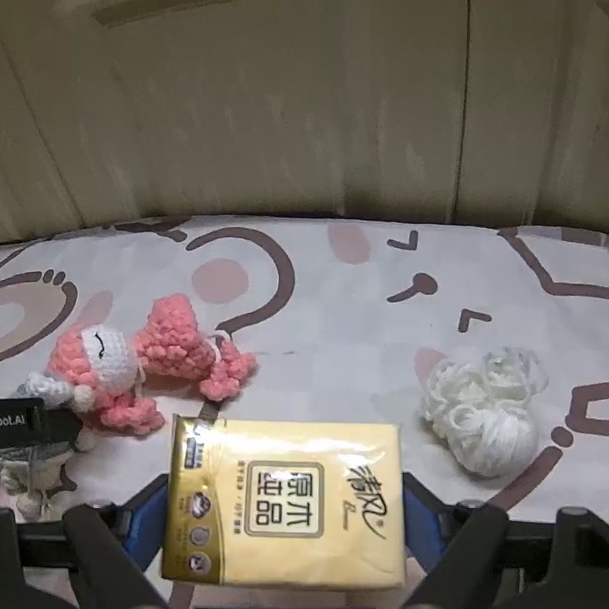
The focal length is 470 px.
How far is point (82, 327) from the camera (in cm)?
26.4
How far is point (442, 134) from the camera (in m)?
0.306
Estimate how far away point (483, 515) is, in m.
0.087
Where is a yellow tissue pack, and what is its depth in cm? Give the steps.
Position in the image: (270, 502)
Edge pixels: (168, 499), (402, 508)
Apparent size = √((402 - 168)² + (508 - 499)²) = 234 px
Actual size ≈ 6.3 cm
Distance = focal length × actual size / apparent size = 470 × 6.3 / 234 = 12.7 cm
